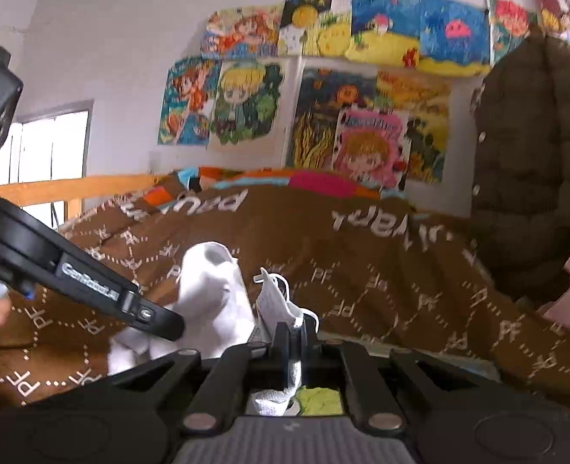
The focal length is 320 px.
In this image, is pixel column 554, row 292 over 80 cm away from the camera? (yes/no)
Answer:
no
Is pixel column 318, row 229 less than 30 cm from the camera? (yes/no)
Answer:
no
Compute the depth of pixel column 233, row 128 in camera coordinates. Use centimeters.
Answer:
109.3 cm
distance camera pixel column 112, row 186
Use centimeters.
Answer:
76.8 cm
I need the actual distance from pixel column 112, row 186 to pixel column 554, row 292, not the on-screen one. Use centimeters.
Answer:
105.1 cm
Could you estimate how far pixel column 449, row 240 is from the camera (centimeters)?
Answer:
48.6 cm
